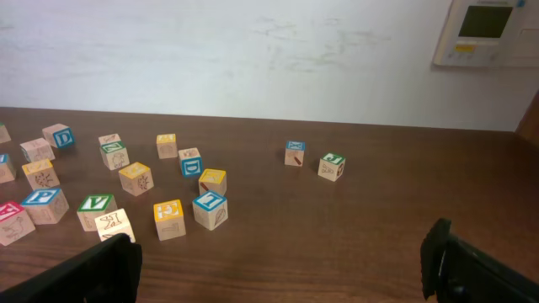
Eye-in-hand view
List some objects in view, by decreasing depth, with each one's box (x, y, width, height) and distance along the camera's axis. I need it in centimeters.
white wall control panel: [433, 0, 93, 67], 52.7 cm
wooden alphabet block: [42, 124, 33, 24], 47.7 cm
wooden alphabet block: [99, 134, 22, 12], 46.1 cm
wooden alphabet block: [157, 134, 21, 25], 45.7 cm
wooden alphabet block: [285, 141, 21, 26], 45.5 cm
wooden alphabet block: [100, 141, 30, 29], 42.8 cm
wooden alphabet block: [318, 153, 27, 29], 42.5 cm
wooden alphabet block: [20, 138, 35, 24], 42.4 cm
wooden alphabet block: [179, 148, 25, 29], 41.9 cm
wooden alphabet block: [23, 159, 37, 30], 37.3 cm
wooden alphabet block: [119, 162, 35, 34], 37.2 cm
wooden alphabet block: [199, 169, 28, 27], 36.7 cm
wooden alphabet block: [21, 189, 48, 36], 31.8 cm
wooden alphabet block: [193, 191, 35, 40], 31.7 cm
wooden alphabet block: [77, 194, 41, 37], 31.4 cm
wooden alphabet block: [153, 199, 33, 42], 30.5 cm
wooden alphabet block: [94, 209, 42, 33], 29.0 cm

